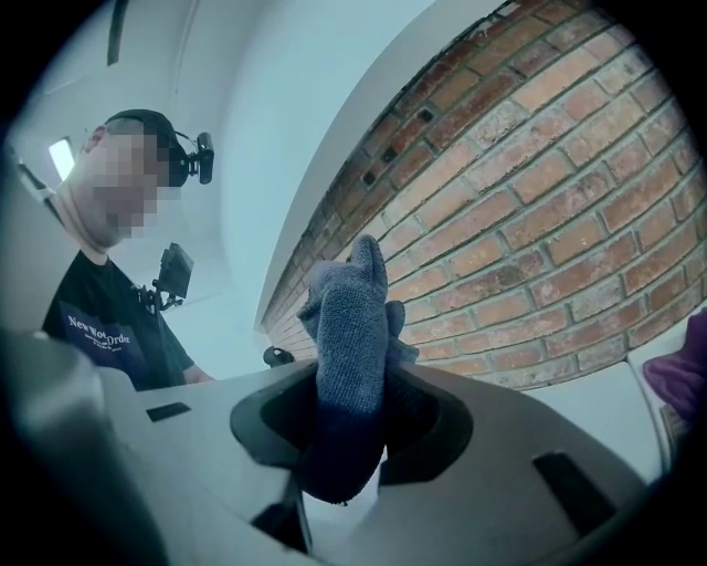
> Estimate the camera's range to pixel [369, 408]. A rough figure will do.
8 centimeters
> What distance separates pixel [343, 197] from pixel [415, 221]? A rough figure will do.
25 centimeters
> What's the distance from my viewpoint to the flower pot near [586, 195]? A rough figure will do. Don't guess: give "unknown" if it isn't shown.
unknown
